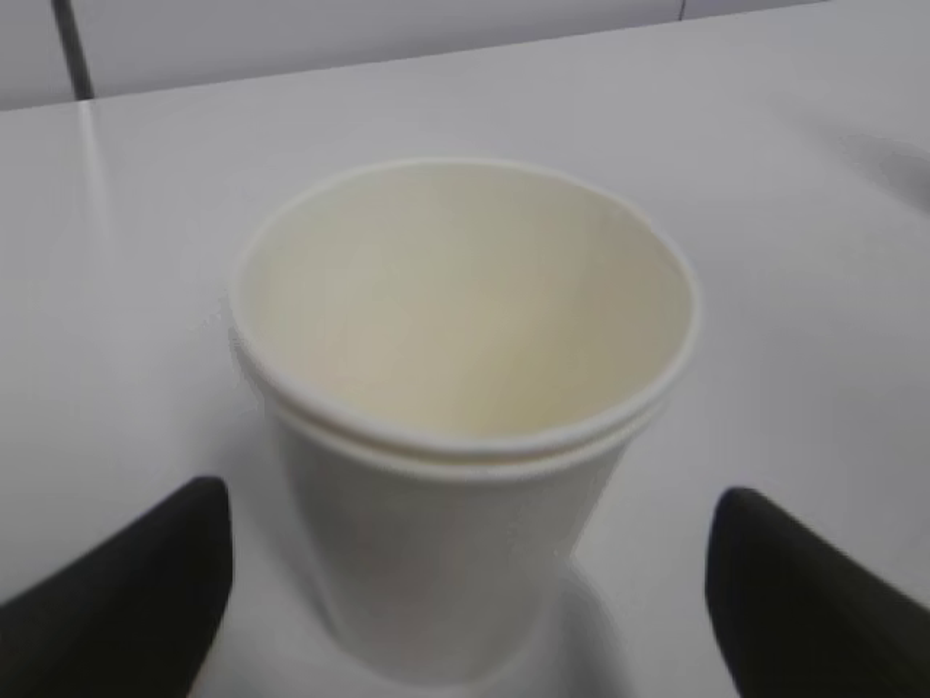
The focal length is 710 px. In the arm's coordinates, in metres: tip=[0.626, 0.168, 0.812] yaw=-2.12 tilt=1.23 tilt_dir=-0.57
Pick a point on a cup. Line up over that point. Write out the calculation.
Cup: at (462, 413)
Spot straight below the gripper: (464, 650)
Gap right in the picture ≈ -0.002 m
Gap up in the picture ≈ 0.051 m
Picture right, in the arm's axes = (cos(yaw), sin(yaw)) = (cos(-2.12), sin(-2.12)) = (-0.522, -0.853)
Picture up, in the arm's axes = (-sin(yaw), cos(yaw)) = (0.853, -0.522)
Move = gap right × picture right + gap up × picture up = -0.002 × (-0.522, -0.853) + 0.051 × (0.853, -0.522) = (0.045, -0.025) m
Target = tip + move = (0.626, 0.168) + (0.045, -0.025) = (0.671, 0.143) m
Distance to move = √(0.045² + (-0.025)²) = 0.051 m
Already lined up (within 0.02 m)? 0.051 ≥ 0.02, so no
